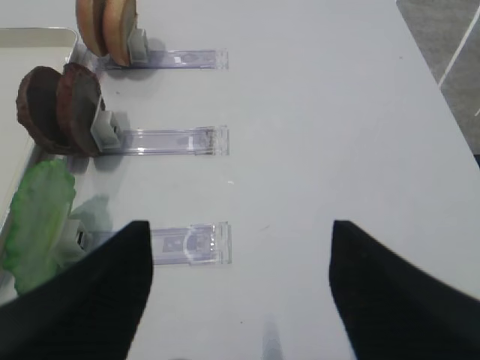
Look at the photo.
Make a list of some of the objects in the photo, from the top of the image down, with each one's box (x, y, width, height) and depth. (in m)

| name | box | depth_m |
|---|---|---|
| tan toy bun | [76, 0, 32, 56] | 0.413 |
| tan toy bun | [103, 0, 34, 66] | 0.420 |
| white tray | [0, 28, 78, 226] | 0.507 |
| clear plastic rail | [80, 49, 149, 23] | 0.504 |
| clear plastic rail | [101, 126, 129, 29] | 0.418 |
| green toy lettuce | [2, 160, 78, 135] | 0.266 |
| clear plastic rail | [80, 222, 152, 43] | 0.342 |

